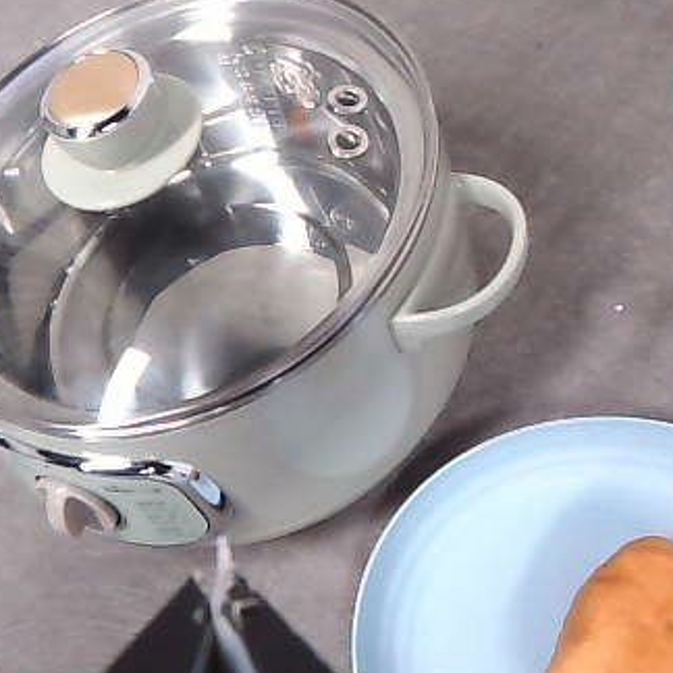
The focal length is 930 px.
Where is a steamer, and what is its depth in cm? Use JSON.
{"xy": [223, 441], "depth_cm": 35.9}
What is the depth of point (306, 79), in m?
0.435
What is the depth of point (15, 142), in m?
0.448
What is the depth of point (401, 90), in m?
0.384
